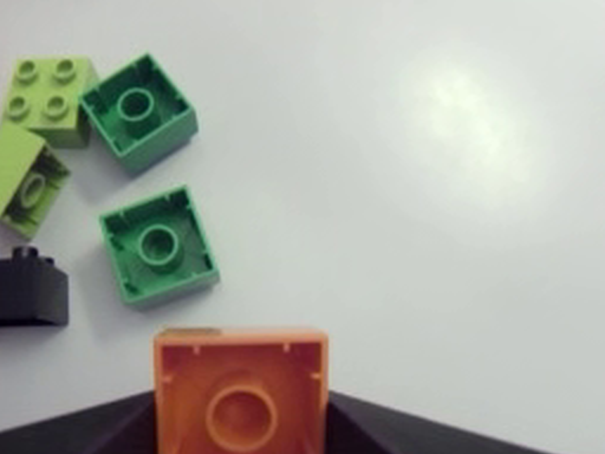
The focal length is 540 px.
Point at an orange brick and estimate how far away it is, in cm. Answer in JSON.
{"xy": [239, 386], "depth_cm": 9.5}
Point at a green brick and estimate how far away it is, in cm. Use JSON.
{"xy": [154, 237], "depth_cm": 17.7}
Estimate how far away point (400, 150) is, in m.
0.200
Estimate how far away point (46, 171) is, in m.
0.190
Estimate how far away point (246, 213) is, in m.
0.195
